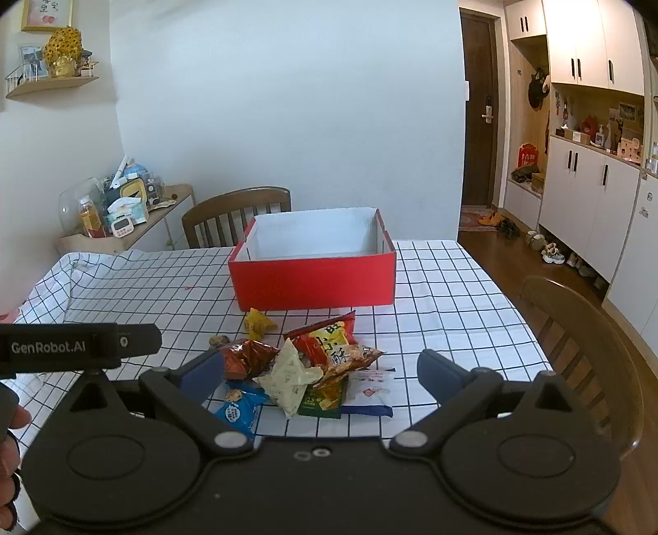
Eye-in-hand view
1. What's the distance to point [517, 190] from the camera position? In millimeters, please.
Looks like 2459 millimeters.
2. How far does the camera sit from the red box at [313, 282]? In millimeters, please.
I'd estimate 514 millimeters.
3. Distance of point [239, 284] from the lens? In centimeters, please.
Point [239, 284] sits about 52.2 centimeters away.
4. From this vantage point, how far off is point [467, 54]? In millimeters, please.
That's 2091 millimeters.
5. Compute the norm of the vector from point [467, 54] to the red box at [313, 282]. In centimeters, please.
Somewhere around 301.5 centimeters.
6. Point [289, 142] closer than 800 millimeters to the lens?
Nope.
